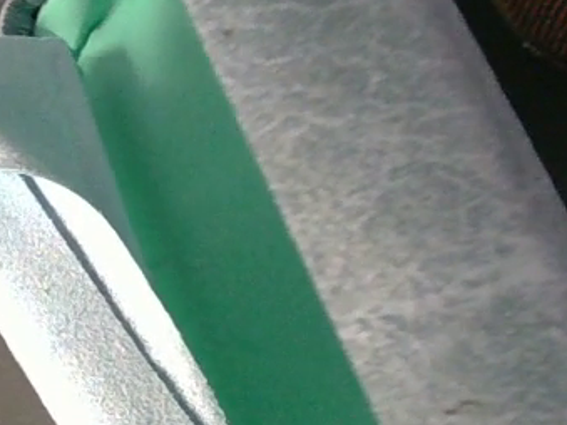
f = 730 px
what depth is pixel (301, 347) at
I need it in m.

approx. 0.142 m

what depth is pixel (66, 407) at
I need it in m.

approx. 0.106 m

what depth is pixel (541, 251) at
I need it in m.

approx. 0.053 m

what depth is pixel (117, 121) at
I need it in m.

approx. 0.156 m

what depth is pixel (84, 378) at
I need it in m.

approx. 0.104 m

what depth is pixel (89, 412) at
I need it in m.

approx. 0.104 m

